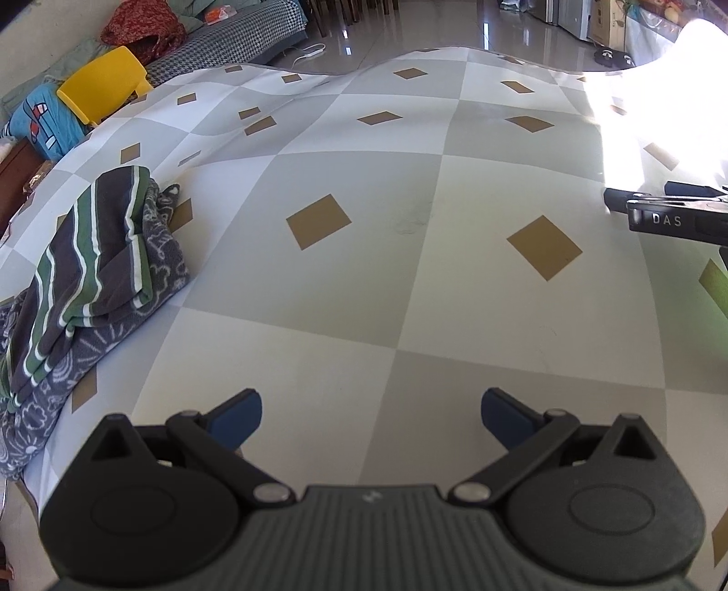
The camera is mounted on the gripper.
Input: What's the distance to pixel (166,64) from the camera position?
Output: 75 cm
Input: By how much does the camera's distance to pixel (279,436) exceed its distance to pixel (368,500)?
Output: 12 cm
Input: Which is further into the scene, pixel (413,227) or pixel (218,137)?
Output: pixel (218,137)
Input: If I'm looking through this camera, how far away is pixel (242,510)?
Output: 6 cm
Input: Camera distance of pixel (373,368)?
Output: 19 cm
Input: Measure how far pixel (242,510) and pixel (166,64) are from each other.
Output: 130 cm
